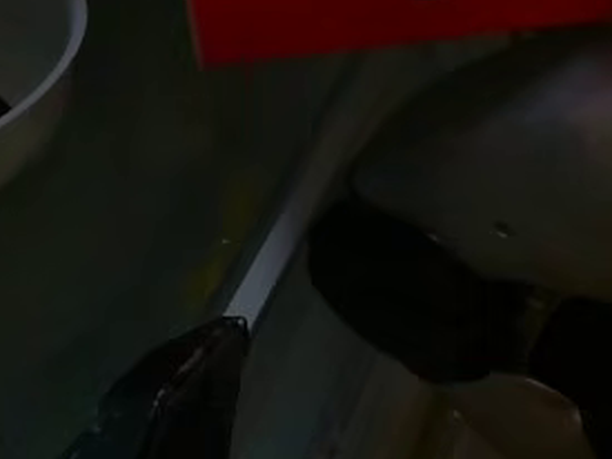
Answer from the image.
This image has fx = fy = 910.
The spot at 54,16 or the spot at 332,433: which one is nearer the camera?
the spot at 54,16
Let me know the depth of the spot at 205,413.
9.5 cm
Tell which is farther away: the spot at 252,30 or the spot at 428,154.
the spot at 428,154
